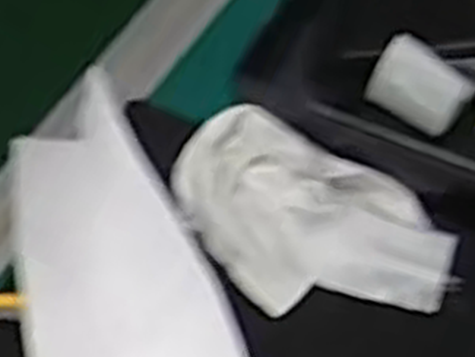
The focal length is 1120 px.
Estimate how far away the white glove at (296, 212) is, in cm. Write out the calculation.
Edge pixels: (172, 164), (441, 306)
Actual span ~ 15.0 cm
Apparent span = sqrt((441 - 172)**2 + (306 - 164)**2) = 304 px
Depth = focal length * actual span / apparent span = 1120 * 15.0 / 304 = 55.3 cm
